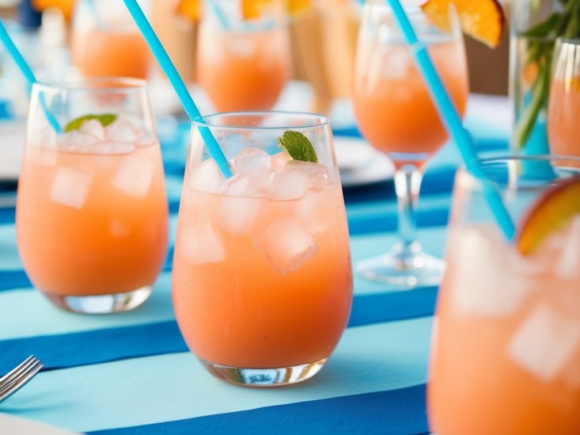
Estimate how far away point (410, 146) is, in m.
1.28
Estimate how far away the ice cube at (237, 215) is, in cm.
102.3
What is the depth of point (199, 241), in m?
1.03
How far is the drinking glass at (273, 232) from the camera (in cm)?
102.4
